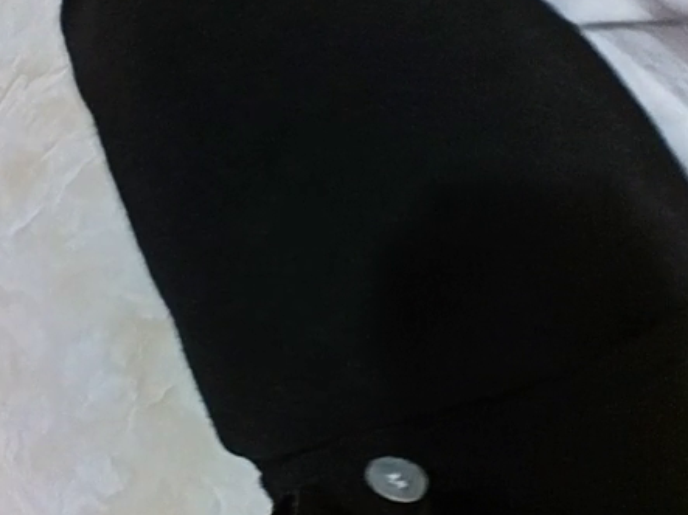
Q: From the camera's point of view, how much farther is the spot at (38, 349) than the spot at (645, 16)?
[1] 12 cm [2] 34 cm [3] 58 cm [4] 20 cm
A: 1
Q: Compute the depth of the spot at (511, 286) in camera coordinates.
[1] 9 cm [2] 18 cm [3] 4 cm
A: 1
Q: Along the viewing direction, how far away is the spot at (519, 511)?
[1] 6 cm [2] 9 cm
A: 2
Q: Camera distance of the spot at (280, 444)?
[1] 2 cm [2] 6 cm [3] 4 cm [4] 11 cm
A: 4
Q: How far is the spot at (488, 410) from where the picture was taken?
[1] 9 cm [2] 6 cm
A: 1
Q: I want to know how far the spot at (583, 106) is from the camera.
[1] 8 cm [2] 14 cm
A: 1
Q: If I drew a straight line from the spot at (645, 16) to the spot at (38, 349), how long would it be?
[1] 23 cm [2] 36 cm
A: 1
